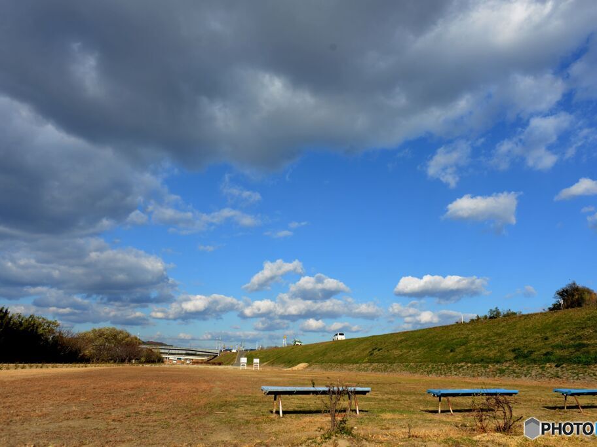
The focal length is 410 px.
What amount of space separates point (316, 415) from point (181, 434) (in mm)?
4899

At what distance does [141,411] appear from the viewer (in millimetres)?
14113

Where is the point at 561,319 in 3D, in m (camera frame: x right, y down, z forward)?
(26.51, 9.68, 40.82)

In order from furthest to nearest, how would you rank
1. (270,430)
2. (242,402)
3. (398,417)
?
(242,402)
(398,417)
(270,430)

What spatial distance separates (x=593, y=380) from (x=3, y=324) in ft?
263

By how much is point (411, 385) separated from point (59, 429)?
74.3ft

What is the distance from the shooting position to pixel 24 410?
13.9m

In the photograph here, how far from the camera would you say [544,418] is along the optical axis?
12.1 m

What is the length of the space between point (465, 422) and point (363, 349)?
60.2m

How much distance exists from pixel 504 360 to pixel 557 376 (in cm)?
730

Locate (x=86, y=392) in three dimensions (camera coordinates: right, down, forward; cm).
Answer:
(-1064, 853, 2070)

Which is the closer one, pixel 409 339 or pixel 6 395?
pixel 6 395

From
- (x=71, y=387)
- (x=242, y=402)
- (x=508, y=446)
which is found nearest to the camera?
(x=508, y=446)

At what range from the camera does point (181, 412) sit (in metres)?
13.8

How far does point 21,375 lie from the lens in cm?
3562

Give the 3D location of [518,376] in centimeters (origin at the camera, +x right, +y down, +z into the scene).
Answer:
(1765, 1233, 3255)

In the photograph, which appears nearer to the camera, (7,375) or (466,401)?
(466,401)

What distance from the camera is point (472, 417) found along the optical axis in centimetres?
1264

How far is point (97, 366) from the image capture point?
69.8 m

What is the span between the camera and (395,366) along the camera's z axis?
51204 millimetres

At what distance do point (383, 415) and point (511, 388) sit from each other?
1670 cm

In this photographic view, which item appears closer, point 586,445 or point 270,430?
point 586,445

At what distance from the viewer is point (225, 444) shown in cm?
876
